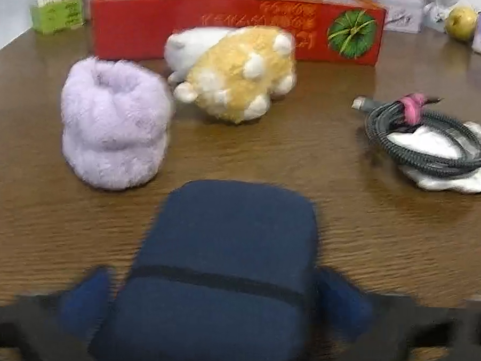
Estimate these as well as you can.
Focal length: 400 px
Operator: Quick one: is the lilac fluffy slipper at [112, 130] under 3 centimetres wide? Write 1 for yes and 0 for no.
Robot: 0
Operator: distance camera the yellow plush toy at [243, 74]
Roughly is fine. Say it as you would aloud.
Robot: twenty-six centimetres
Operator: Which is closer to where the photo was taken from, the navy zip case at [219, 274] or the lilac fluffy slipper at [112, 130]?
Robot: the navy zip case
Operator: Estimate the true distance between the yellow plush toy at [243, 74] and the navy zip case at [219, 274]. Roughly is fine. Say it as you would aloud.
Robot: seventeen centimetres
